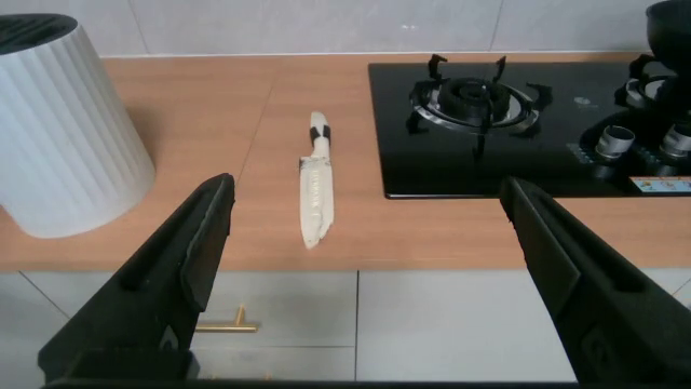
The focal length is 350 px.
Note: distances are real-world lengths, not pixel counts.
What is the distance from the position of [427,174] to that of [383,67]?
308mm

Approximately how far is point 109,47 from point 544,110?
3.006ft

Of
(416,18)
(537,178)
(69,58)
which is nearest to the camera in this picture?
(69,58)

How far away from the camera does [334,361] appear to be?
0.562 meters

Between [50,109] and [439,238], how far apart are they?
400 millimetres

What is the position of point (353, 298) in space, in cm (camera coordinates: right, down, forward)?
(1.3, 13.7, 46.2)

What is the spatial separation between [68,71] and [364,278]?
0.371 m

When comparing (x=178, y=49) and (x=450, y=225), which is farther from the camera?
(x=178, y=49)

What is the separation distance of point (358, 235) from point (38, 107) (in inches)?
12.75

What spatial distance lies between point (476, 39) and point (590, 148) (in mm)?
410

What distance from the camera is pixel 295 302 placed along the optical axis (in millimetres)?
466

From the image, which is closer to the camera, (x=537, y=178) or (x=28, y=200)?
(x=28, y=200)

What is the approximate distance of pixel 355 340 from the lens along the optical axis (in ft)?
1.735

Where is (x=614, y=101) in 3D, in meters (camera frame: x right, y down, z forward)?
(0.466, -0.160, 0.600)

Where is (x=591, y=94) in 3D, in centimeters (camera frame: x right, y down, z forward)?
(43.5, -17.5, 61.4)

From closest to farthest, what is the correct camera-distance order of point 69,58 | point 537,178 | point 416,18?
1. point 69,58
2. point 537,178
3. point 416,18

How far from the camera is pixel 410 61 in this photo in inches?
29.04

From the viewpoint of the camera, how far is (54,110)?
0.325 metres

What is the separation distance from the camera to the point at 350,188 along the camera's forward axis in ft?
1.432

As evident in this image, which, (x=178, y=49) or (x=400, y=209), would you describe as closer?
(x=400, y=209)

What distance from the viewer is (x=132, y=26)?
0.773 meters

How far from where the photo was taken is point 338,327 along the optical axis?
50.7cm

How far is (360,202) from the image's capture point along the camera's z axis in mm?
420
